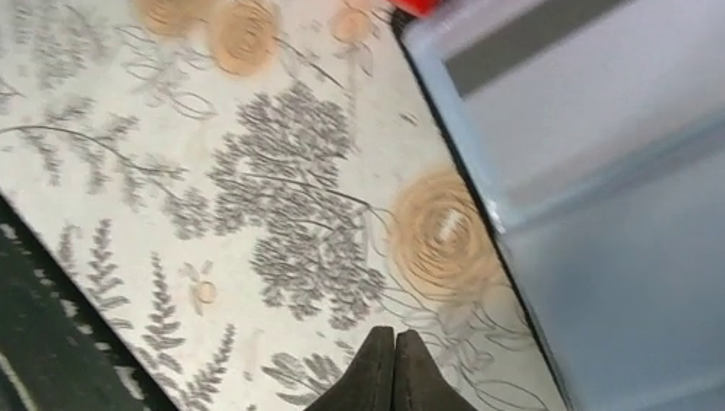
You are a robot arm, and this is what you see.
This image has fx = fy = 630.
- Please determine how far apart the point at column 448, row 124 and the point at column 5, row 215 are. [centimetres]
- Around 20.1 cm
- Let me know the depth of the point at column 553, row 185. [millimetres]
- Around 165 mm
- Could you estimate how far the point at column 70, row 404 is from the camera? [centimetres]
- Around 24.0 cm
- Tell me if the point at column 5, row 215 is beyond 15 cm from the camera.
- Yes
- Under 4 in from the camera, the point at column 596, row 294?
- No
